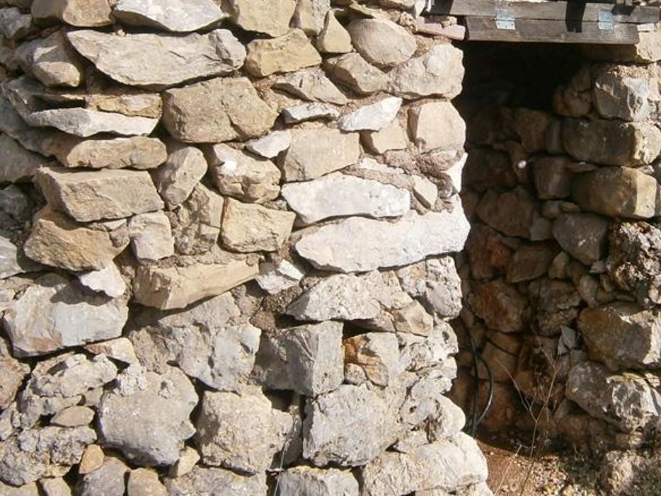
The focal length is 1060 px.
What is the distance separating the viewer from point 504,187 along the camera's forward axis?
5.43m

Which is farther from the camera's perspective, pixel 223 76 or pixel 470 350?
pixel 470 350

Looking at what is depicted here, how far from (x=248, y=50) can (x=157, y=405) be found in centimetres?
114

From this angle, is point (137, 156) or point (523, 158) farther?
point (523, 158)

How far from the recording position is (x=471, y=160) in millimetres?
5563

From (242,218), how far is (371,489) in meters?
1.06

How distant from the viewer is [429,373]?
392cm

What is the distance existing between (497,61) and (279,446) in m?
2.66

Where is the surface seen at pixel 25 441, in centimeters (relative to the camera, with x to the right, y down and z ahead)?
(-84, 54, 312)

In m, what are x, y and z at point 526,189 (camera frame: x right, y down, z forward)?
(0.99, -0.29, 5.29)

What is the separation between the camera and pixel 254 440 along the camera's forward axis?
3466 millimetres

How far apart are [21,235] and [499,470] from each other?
269cm

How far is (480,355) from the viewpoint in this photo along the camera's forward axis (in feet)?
18.5

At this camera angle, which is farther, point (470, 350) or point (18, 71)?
point (470, 350)

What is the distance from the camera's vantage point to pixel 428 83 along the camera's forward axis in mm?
3871

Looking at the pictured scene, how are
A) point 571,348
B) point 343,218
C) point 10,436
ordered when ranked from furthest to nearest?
point 571,348, point 343,218, point 10,436

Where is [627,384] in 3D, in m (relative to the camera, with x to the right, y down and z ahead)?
(1.36, 0.63, 4.81)

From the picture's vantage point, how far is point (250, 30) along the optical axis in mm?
3420

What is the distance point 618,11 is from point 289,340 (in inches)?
83.1

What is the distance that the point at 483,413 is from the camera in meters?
5.31

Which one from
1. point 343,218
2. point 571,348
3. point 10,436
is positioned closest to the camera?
point 10,436

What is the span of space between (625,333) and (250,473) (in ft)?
6.99

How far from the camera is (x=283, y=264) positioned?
357 centimetres
